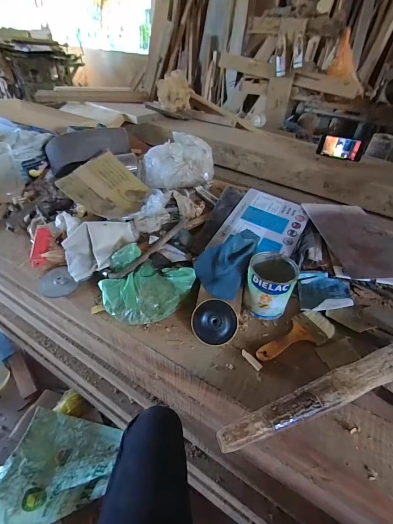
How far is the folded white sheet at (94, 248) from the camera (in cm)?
64.4
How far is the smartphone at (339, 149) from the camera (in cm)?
100.1
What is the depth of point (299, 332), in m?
0.54
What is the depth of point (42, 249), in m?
0.67
